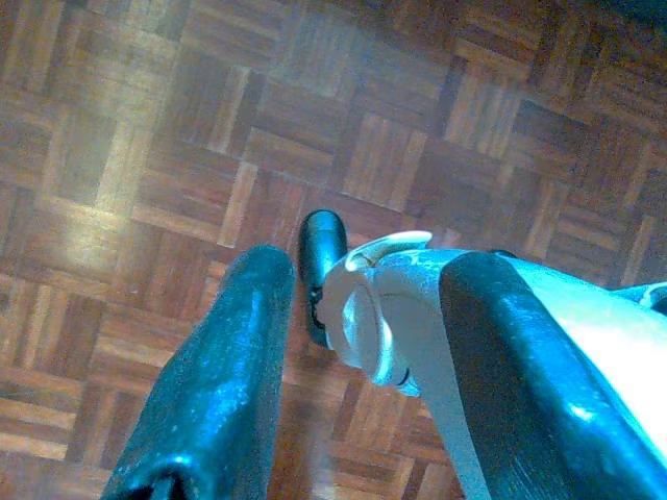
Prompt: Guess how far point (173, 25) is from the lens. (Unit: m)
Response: 0.588 meters

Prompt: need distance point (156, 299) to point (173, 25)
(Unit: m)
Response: 0.391 meters

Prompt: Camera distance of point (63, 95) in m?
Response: 0.581 meters

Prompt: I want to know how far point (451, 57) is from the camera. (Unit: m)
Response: 0.638 meters

